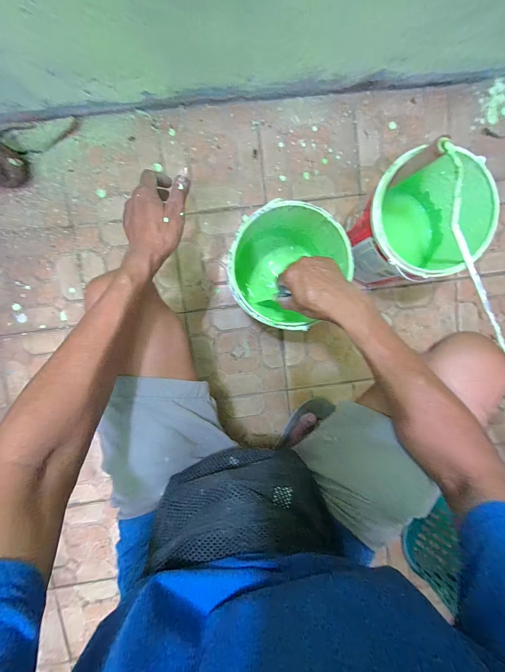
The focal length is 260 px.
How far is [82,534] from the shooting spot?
0.608m

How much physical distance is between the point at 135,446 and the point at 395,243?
0.595 metres

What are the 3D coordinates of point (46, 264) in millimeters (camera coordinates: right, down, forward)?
(-421, -147, 541)

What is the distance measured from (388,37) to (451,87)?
221 millimetres

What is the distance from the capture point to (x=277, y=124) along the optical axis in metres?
0.532

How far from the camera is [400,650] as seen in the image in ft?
0.757

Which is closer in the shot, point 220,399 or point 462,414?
point 462,414

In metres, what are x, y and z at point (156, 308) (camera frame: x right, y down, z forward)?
(-0.128, -0.037, 0.354)

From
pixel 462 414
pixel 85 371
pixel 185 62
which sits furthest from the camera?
pixel 185 62

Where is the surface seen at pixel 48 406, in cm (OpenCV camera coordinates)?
(-16.3, 5.7, 21.1)

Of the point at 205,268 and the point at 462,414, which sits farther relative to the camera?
the point at 205,268

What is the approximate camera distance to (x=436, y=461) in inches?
11.00

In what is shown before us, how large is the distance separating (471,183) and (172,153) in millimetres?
530

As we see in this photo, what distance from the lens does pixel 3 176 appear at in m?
0.473

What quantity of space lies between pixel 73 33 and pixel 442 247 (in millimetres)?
673

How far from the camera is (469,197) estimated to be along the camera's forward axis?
412 mm

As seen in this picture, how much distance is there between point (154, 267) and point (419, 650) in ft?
1.430

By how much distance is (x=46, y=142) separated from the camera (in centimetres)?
51.8

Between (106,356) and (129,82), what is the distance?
512 millimetres

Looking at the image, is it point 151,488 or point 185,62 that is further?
point 185,62

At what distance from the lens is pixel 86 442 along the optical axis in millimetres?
240

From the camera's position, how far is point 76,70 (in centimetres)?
43.1

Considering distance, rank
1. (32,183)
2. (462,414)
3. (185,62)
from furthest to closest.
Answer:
(32,183), (185,62), (462,414)
